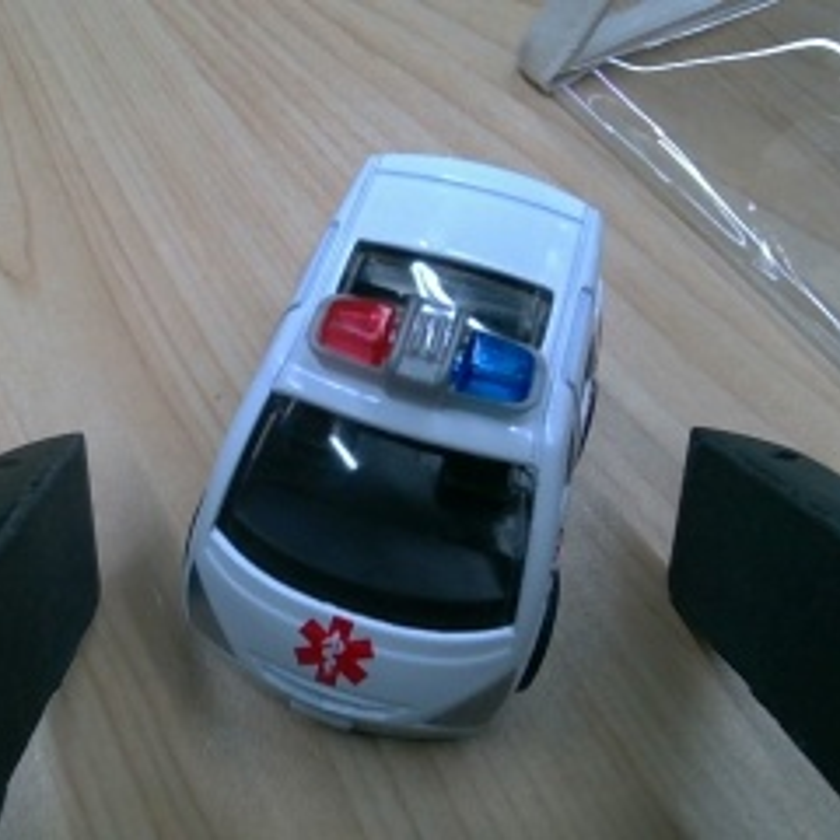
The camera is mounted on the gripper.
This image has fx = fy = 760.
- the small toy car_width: 0.037 m
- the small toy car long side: 0.069 m
